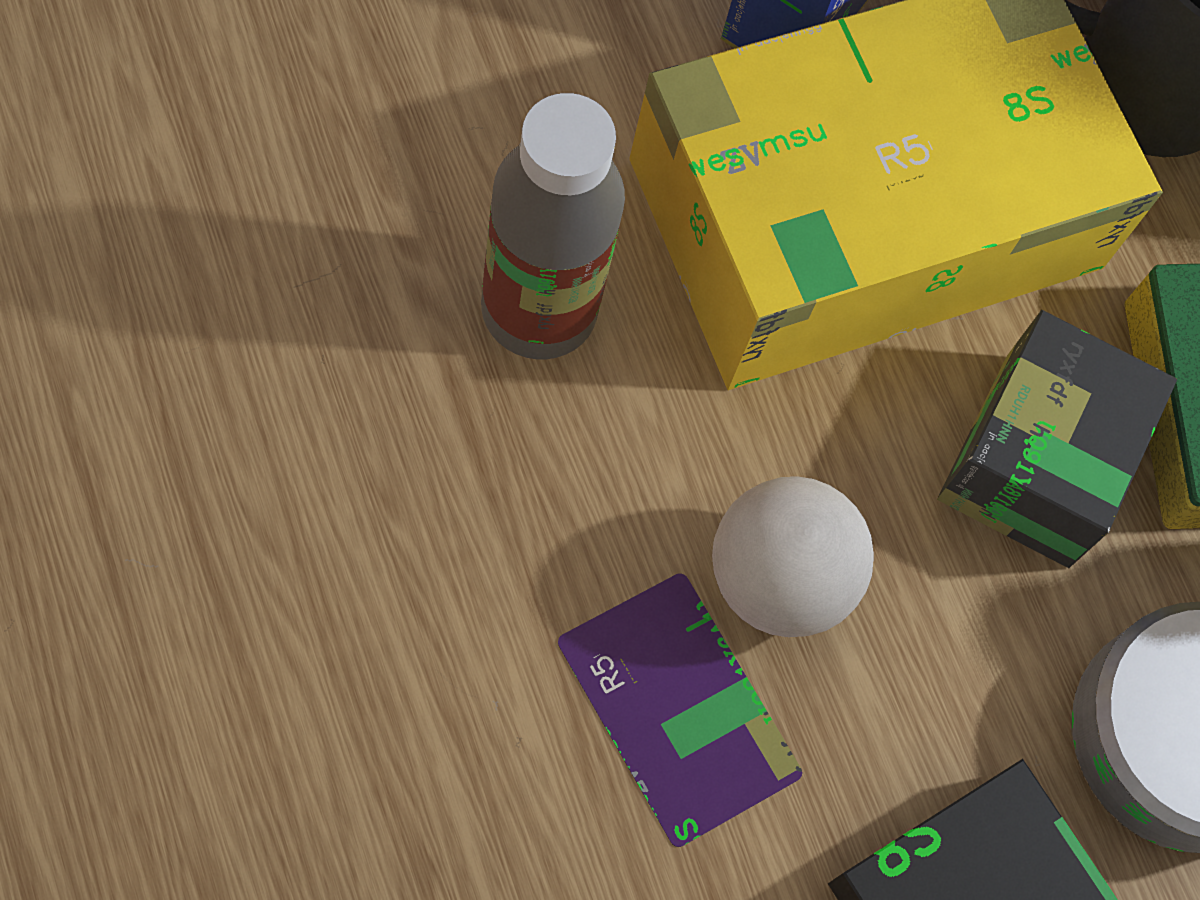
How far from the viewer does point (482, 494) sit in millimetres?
732

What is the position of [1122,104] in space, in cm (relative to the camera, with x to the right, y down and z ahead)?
(20.7, -13.7, 79.1)

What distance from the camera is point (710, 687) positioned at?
71.5 cm

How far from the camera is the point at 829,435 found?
0.754 meters

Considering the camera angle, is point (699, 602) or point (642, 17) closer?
point (699, 602)

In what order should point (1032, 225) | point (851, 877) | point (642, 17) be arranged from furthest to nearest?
point (642, 17)
point (1032, 225)
point (851, 877)

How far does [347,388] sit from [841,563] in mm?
196

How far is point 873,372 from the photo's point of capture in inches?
30.11

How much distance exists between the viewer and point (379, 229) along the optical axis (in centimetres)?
76.5

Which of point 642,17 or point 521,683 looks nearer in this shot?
point 521,683

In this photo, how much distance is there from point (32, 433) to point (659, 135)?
253 mm

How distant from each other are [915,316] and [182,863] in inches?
13.12

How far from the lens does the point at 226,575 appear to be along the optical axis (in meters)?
0.712

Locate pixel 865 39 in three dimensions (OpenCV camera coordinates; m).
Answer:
(0.098, -0.152, 0.737)

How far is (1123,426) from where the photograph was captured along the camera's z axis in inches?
28.23

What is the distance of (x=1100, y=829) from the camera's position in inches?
28.03

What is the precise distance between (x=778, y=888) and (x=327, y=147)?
0.328 meters
